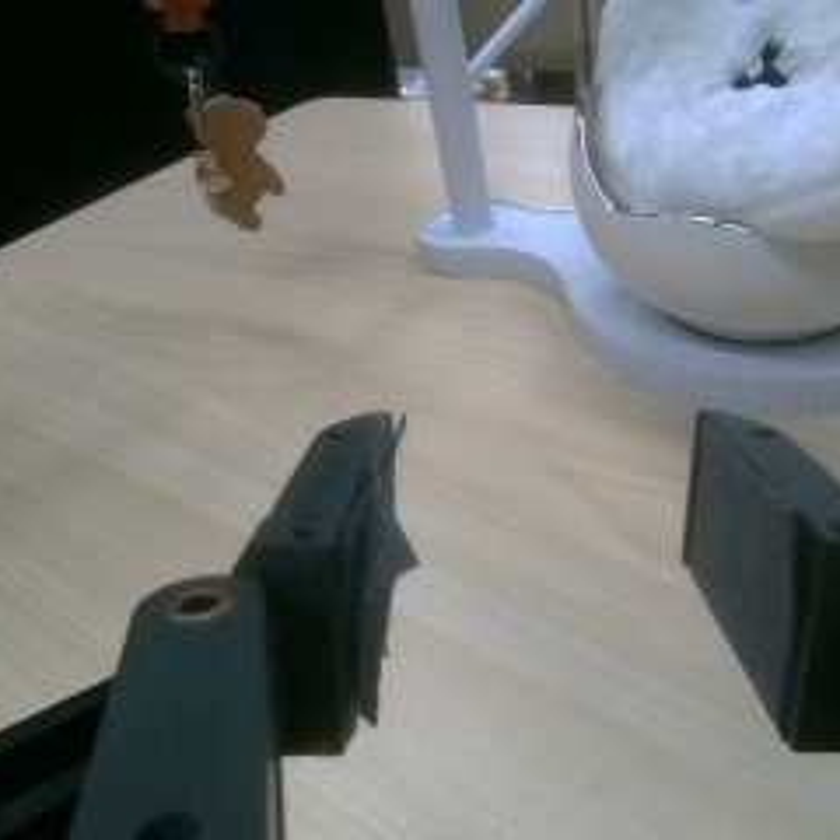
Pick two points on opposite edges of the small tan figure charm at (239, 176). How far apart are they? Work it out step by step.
True size: about 5.4 cm
Endpoints: (217, 96), (253, 228)
Size in pixels = sqrt((253 - 217)^2 + (228 - 96)^2) = 137 px
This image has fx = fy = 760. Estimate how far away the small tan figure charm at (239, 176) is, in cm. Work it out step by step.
Distance = focal length * true size / size in pixels = 760 * 5.4 / 137 = 30.0 cm
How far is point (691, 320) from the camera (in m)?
0.256
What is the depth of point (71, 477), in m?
0.291
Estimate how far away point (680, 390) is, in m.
0.265
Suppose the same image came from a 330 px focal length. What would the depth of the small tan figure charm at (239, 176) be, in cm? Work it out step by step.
Distance = focal length * true size / size in pixels = 330 * 5.4 / 137 = 13.0 cm
